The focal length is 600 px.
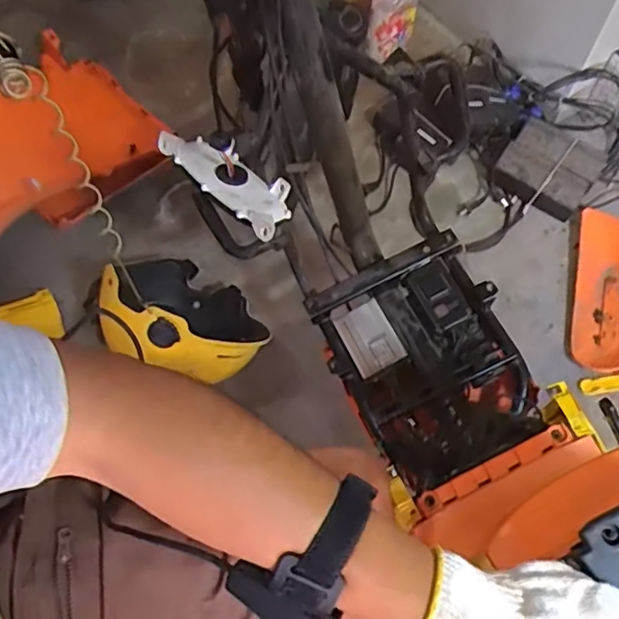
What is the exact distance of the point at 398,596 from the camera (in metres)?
0.303

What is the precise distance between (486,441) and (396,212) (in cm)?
55.5

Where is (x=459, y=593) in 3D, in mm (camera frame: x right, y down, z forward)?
(80, 150, 311)

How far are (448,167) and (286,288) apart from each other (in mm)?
437

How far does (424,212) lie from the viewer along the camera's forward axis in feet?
2.740

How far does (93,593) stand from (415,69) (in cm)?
60.4

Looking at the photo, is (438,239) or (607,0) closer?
(438,239)

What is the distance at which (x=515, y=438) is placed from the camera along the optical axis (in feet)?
2.294

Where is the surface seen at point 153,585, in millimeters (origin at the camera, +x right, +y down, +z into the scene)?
(-125, 222, 484)

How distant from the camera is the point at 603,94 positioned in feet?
3.996

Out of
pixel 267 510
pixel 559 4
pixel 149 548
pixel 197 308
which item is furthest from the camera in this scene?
pixel 559 4

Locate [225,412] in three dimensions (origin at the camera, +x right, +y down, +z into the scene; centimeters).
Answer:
(-4.3, 5.3, 31.1)

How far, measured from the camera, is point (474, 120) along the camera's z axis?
1101 mm

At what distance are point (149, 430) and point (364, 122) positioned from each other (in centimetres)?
111.3

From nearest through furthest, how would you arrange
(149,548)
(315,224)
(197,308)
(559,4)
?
(149,548), (315,224), (197,308), (559,4)

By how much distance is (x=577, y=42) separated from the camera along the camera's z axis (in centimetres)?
111.5

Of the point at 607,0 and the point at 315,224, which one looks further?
the point at 607,0

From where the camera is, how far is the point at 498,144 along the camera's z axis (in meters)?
1.187

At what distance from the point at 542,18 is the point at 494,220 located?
1.271 feet

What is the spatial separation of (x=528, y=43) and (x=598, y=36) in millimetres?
132

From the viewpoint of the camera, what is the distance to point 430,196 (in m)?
1.172

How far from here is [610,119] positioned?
1227 millimetres

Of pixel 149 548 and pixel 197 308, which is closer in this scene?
pixel 149 548
